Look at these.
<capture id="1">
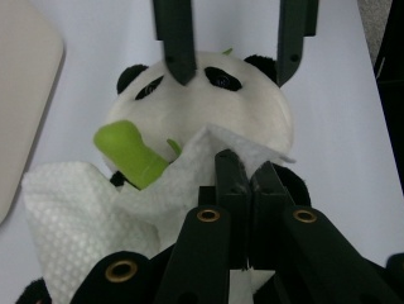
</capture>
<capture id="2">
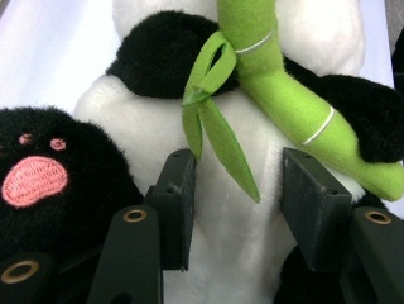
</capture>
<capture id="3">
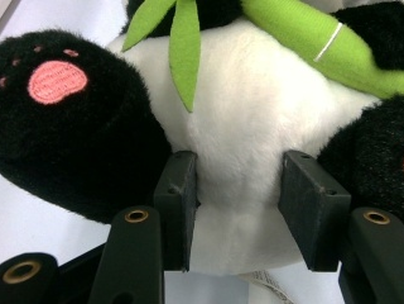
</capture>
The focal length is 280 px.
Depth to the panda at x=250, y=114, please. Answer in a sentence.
The depth is 3.5 inches.
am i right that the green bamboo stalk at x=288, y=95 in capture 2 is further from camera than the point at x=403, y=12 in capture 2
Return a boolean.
false
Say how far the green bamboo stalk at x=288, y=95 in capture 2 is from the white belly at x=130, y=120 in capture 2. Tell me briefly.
Estimated: 2.2 inches.
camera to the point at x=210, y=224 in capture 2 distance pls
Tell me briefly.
Approximately 3.8 inches.
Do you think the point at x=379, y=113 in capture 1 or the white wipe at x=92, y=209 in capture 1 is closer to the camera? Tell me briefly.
Closer: the white wipe at x=92, y=209 in capture 1
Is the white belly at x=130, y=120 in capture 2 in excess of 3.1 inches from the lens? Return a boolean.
true
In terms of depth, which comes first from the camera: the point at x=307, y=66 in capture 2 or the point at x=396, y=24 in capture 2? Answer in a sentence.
The point at x=307, y=66 in capture 2 is closest.
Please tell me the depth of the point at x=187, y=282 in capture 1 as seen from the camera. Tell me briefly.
Roughly 2.0 inches.
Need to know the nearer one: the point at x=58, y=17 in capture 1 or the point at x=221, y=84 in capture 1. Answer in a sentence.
The point at x=221, y=84 in capture 1 sits closer.
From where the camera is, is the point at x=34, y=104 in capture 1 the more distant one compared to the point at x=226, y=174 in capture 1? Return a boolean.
true
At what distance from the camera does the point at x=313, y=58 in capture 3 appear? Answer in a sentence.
It's roughly 4.0 inches from the lens.
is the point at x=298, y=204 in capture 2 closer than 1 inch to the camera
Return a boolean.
false
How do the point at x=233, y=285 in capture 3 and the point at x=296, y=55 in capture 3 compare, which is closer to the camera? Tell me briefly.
Going with the point at x=296, y=55 in capture 3.
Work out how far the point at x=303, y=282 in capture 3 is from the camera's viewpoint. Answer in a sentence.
It's 6.5 inches away.
